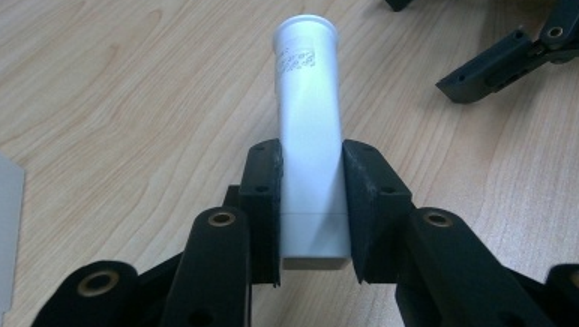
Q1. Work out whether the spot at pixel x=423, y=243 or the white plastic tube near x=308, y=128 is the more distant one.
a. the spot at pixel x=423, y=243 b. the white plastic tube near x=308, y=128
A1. b.

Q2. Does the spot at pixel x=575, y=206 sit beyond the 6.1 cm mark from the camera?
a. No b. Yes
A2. b.

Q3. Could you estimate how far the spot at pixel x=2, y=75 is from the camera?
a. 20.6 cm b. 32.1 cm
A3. a.

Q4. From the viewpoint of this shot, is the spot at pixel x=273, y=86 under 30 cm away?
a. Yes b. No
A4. a.

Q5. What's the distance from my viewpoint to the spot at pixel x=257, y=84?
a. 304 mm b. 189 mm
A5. b.

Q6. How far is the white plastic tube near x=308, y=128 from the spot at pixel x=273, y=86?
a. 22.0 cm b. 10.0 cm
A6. b.

